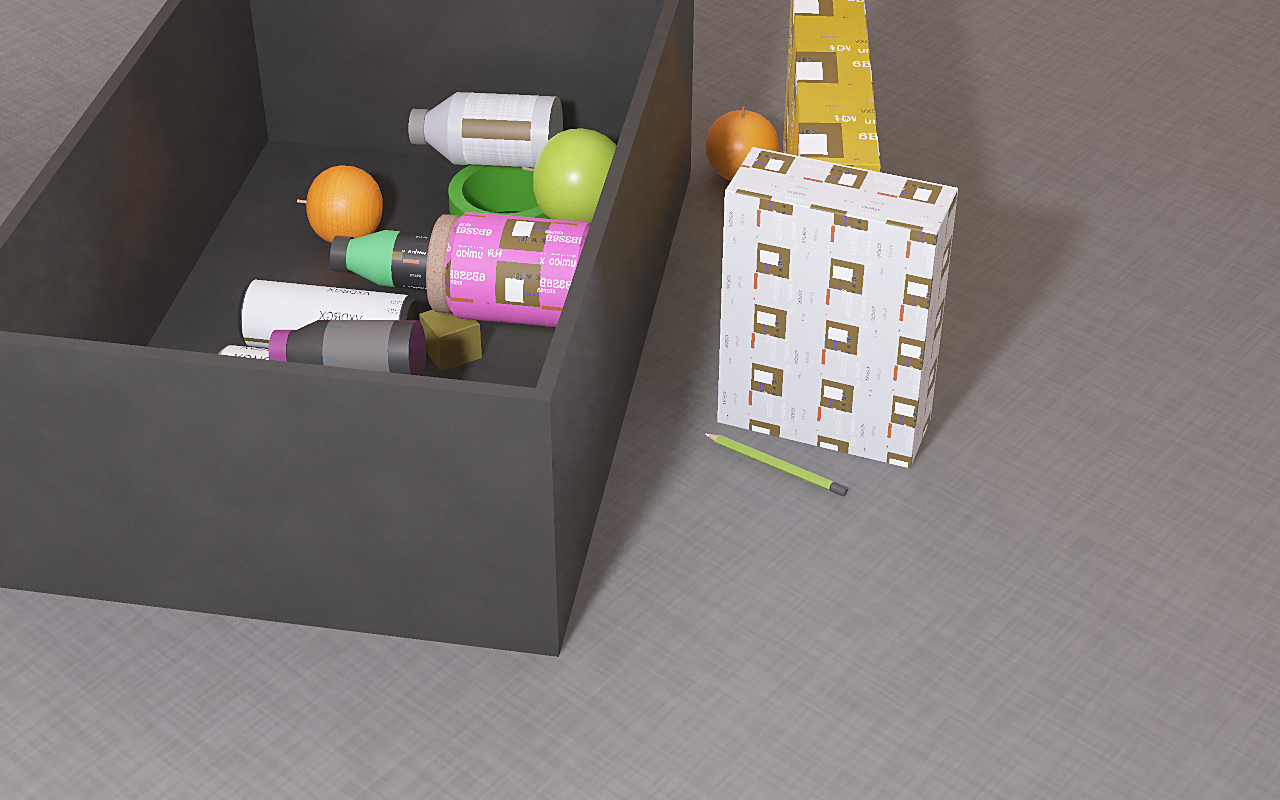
How far do you reckon the pencil located at (779, 464) is from the jar located at (502, 267)?
The segment joining the pencil located at (779, 464) and the jar located at (502, 267) has a length of 0.8 feet.
What's the depth to the bottle located at (354, 345)?
The range from the camera to the bottle located at (354, 345) is 4.6 feet.
I'm checking: the box located at (832, 304) further than 3.3 feet from the camera?
yes
I'm wondering how far the bottle located at (354, 345) is from pixel (1047, 204).
The direct distance between pixel (1047, 204) and the bottle located at (354, 345) works out to 2.2 feet.
Depth order question: does pixel (1047, 204) come after the pencil located at (779, 464) going away from the camera?
yes
How far from the camera would you say the jar located at (502, 267) is?
The jar located at (502, 267) sits 4.9 feet from the camera.
How far from the camera would you say pixel (293, 463) is?
The camera is separated from pixel (293, 463) by 4.2 feet.
